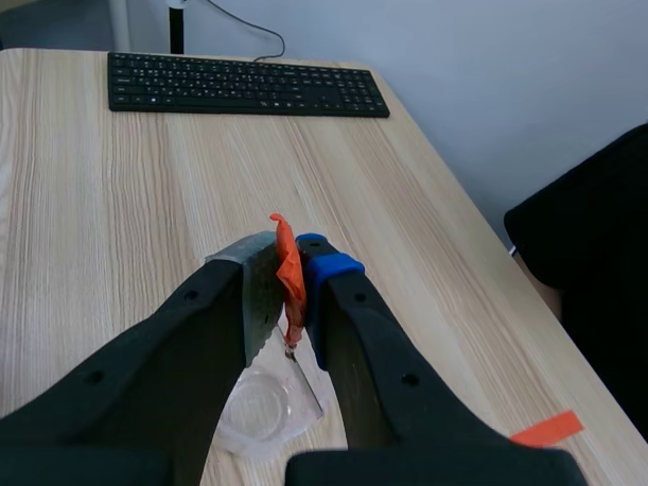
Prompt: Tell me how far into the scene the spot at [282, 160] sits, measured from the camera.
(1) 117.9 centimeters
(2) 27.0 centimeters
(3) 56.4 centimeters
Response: (3) 56.4 centimeters

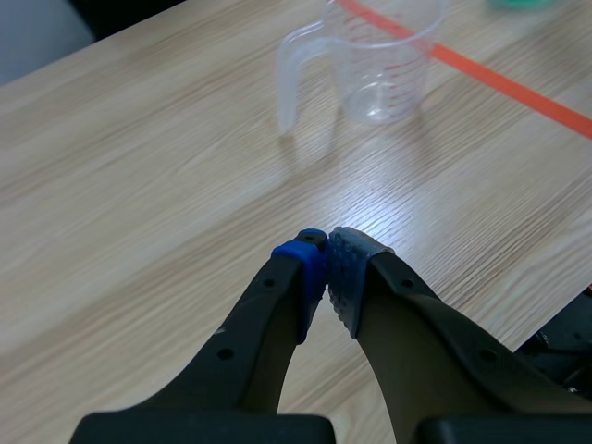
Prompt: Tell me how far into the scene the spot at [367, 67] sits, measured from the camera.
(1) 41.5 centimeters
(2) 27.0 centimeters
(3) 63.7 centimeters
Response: (2) 27.0 centimeters

